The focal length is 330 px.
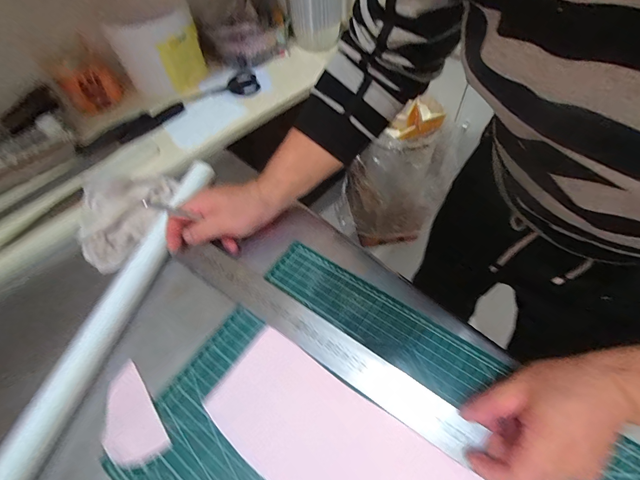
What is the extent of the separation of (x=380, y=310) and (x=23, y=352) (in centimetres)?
47.6

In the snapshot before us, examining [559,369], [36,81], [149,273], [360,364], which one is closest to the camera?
[559,369]

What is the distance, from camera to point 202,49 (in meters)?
0.617

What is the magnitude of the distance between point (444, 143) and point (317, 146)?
2.681 ft

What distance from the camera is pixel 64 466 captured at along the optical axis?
0.304 m

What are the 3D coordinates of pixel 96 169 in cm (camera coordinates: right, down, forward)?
(-34.1, -10.7, 50.3)

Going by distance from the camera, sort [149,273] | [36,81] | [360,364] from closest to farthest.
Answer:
[360,364] < [149,273] < [36,81]

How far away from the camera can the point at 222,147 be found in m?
0.542

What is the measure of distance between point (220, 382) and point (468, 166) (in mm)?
536

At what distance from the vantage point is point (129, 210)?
0.438 meters

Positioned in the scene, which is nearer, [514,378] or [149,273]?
[514,378]

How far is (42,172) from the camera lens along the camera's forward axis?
19.72 inches

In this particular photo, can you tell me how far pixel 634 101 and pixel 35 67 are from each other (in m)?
0.727

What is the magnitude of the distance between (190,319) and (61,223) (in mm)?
233

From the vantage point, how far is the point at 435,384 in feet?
1.039

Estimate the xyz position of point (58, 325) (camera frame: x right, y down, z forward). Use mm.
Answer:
(-364, 120, 458)

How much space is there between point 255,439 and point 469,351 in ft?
0.793

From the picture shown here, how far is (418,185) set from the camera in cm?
107.8

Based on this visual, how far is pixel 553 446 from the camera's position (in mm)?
232

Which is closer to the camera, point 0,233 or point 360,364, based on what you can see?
point 360,364

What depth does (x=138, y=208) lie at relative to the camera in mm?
443

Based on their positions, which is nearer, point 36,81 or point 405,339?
point 405,339

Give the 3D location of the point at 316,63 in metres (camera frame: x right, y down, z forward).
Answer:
(-0.007, -0.366, 0.679)
